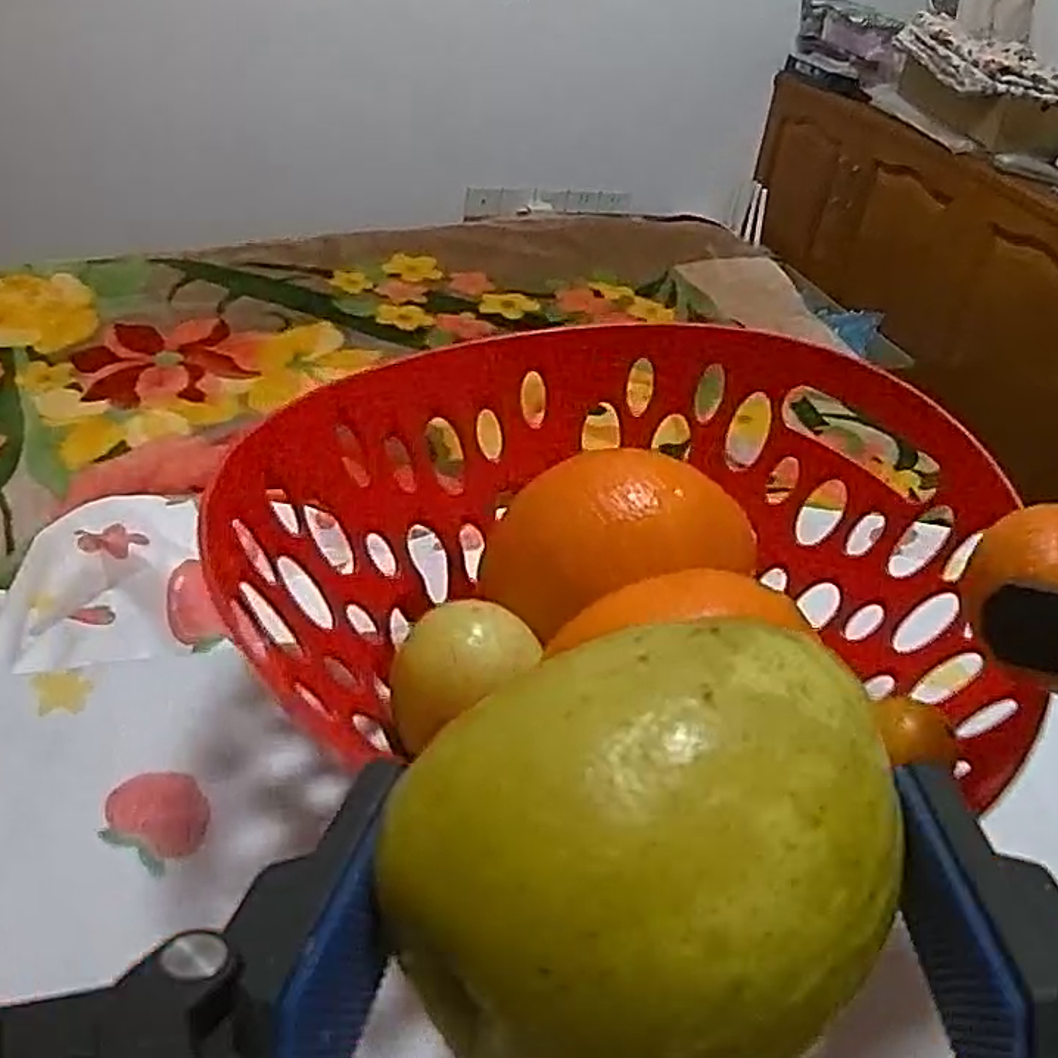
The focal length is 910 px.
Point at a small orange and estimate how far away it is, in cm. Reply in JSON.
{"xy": [600, 522], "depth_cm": 27.7}
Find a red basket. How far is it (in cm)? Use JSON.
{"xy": [347, 515], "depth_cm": 27.8}
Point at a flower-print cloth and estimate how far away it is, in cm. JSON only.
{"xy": [27, 800], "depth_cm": 22.2}
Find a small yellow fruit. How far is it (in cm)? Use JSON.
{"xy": [461, 649], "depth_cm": 23.5}
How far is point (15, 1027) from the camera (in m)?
0.060
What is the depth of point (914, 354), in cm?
184.7
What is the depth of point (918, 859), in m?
0.101
